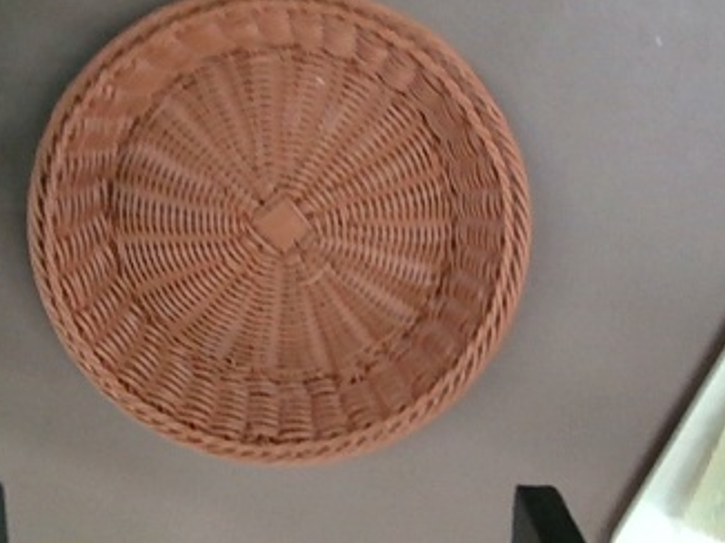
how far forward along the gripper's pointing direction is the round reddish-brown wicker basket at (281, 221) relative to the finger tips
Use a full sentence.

Measured along the approach axis, the fingertips are short of the round reddish-brown wicker basket at (281, 221) by 38.1 cm.

